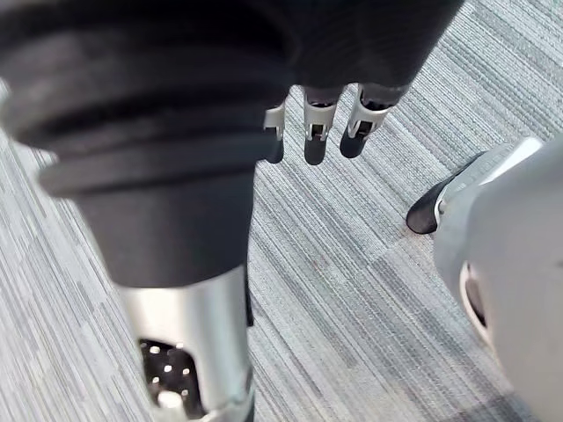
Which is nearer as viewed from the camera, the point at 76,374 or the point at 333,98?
the point at 333,98

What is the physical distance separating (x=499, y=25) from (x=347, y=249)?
0.51 metres

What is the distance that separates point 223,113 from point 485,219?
0.21 meters

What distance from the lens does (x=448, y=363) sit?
0.50 m

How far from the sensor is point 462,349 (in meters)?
0.49

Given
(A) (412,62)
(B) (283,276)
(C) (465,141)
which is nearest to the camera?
(A) (412,62)

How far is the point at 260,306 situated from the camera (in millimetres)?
665

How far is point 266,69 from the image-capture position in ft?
0.26

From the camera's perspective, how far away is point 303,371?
2.013 ft

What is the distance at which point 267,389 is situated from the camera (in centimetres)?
65.4

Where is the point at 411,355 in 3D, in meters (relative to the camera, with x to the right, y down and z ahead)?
(0.269, 0.265, 0.522)

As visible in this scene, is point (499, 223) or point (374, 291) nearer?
point (499, 223)

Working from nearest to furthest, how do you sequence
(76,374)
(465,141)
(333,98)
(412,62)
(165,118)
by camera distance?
(412,62) < (165,118) < (333,98) < (465,141) < (76,374)

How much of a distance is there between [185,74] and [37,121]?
0.05 meters

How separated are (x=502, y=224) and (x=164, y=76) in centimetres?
22.1

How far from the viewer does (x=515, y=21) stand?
46.9 cm

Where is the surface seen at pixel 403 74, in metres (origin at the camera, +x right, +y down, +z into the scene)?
(0.032, -0.037, 0.066)

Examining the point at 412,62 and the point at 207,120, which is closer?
the point at 412,62

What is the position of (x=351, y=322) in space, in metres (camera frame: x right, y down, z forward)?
(0.165, 0.217, 0.569)

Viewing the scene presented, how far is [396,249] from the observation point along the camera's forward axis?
0.54 m

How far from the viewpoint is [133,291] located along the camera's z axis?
109 mm

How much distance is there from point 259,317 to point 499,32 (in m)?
0.77

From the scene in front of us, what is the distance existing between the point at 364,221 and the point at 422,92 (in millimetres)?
278
